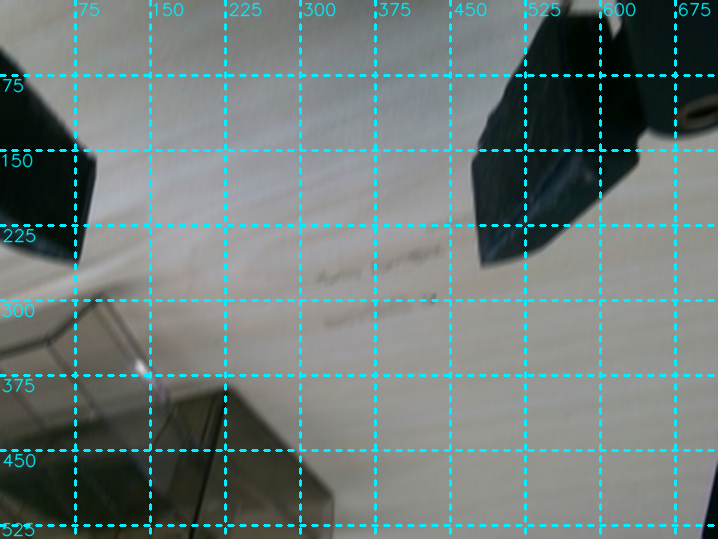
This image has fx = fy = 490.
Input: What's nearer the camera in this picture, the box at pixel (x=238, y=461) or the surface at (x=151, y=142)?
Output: surface at (x=151, y=142)
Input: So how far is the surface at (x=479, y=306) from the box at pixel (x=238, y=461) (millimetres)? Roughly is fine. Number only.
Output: 140
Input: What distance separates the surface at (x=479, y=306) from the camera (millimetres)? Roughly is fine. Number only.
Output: 210
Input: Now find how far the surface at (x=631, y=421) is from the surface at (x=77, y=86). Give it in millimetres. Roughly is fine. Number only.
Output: 290
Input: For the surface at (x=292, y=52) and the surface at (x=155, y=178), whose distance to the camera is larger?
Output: surface at (x=155, y=178)
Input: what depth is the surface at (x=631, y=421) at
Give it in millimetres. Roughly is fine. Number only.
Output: 259
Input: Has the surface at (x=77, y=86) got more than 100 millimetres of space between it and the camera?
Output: yes
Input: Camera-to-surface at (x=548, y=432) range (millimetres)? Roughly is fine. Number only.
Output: 269
